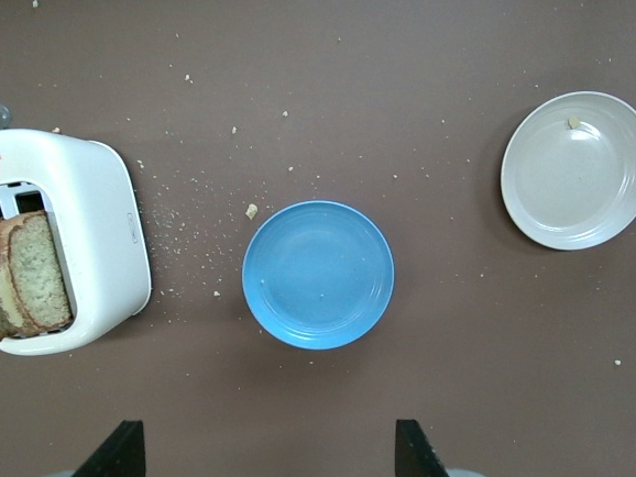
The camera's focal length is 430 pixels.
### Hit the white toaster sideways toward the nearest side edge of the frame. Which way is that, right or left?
left

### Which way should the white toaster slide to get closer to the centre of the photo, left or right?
right

